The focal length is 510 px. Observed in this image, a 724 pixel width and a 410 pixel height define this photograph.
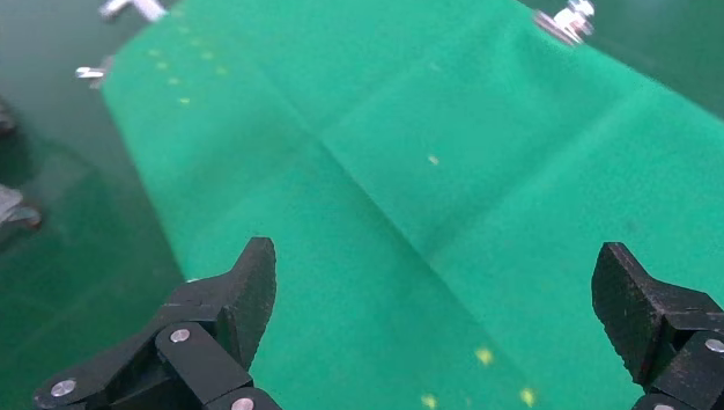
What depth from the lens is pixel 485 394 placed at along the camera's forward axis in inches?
18.15

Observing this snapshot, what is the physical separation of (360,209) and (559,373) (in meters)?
0.299

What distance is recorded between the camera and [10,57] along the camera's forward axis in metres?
3.370

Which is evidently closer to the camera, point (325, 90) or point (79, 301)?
point (325, 90)

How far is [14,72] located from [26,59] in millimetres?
102

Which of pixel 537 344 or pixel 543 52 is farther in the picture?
pixel 543 52

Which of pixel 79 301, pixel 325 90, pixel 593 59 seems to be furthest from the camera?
pixel 79 301

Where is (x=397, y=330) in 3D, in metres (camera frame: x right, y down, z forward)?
(0.038, 0.133, 0.529)

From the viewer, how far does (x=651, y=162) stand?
498mm

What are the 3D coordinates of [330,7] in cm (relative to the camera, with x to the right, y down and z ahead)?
(-5.3, -34.2, 89.8)

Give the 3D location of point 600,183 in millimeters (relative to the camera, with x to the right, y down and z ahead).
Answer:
(252, -23, 512)

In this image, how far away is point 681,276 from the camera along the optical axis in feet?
1.426

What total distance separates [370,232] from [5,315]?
2.278m

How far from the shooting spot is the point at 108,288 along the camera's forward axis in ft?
6.670

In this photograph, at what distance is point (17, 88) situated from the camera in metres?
3.138

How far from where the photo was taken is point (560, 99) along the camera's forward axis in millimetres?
581

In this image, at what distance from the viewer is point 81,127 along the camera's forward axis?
2637 mm

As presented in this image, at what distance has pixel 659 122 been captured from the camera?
0.514 m

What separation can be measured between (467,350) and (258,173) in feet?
1.386

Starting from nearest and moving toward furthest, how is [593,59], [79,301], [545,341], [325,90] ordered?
1. [545,341]
2. [593,59]
3. [325,90]
4. [79,301]

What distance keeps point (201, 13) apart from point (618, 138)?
875mm

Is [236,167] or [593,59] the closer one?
[593,59]

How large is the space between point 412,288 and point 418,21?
0.439 meters
